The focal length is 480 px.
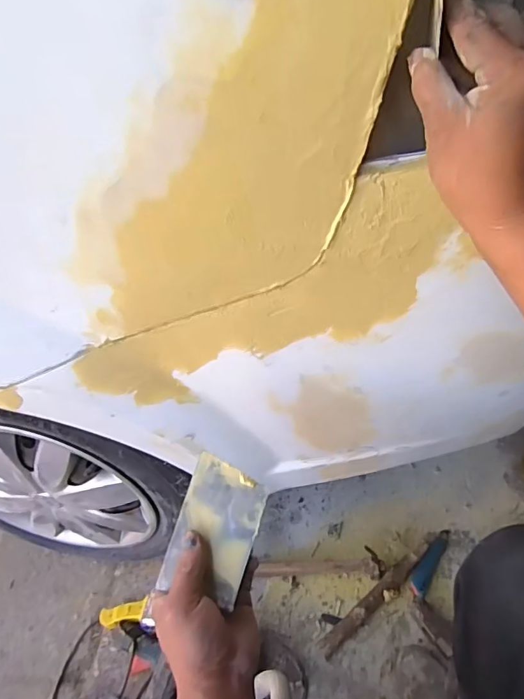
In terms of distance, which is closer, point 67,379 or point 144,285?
point 144,285

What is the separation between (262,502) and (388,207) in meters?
0.286

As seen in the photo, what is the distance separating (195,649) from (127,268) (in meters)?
0.345

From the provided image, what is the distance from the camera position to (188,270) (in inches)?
19.12

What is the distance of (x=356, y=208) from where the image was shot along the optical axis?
0.430m

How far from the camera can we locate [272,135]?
15.73 inches

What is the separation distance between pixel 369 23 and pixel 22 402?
20.55 inches

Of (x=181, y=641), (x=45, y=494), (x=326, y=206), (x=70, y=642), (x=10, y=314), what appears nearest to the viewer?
(x=181, y=641)

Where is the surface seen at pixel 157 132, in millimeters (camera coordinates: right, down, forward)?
(-77, -162, 411)

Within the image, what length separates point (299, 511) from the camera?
1067mm

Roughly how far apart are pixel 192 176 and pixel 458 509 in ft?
2.967

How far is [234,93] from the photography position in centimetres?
38.9

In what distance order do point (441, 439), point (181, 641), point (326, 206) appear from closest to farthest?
1. point (181, 641)
2. point (326, 206)
3. point (441, 439)

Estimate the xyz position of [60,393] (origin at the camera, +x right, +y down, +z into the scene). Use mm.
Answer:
(-235, 57, 596)

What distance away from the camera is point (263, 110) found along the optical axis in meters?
0.391

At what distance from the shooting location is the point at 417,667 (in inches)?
29.48

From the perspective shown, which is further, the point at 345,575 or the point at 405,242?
the point at 345,575

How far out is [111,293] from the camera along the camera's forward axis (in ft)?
1.670

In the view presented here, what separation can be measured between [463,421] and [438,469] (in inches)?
19.50

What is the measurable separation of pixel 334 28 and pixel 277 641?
936 millimetres

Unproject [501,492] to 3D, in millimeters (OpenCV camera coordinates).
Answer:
(552, 329, 1006)

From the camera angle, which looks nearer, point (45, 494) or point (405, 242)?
point (405, 242)

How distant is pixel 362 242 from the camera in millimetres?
450
